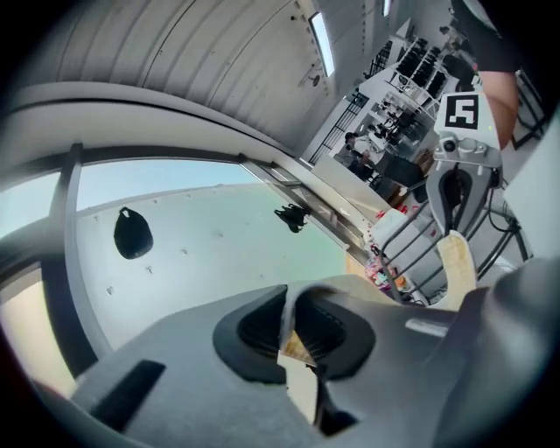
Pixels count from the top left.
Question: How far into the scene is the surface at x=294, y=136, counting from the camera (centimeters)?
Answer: 288.6

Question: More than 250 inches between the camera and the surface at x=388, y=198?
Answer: no

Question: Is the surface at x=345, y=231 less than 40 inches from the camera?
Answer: no

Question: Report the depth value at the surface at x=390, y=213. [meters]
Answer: 0.881

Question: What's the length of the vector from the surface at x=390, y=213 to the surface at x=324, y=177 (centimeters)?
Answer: 144.7

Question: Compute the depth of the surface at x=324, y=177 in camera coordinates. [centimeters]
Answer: 213.9

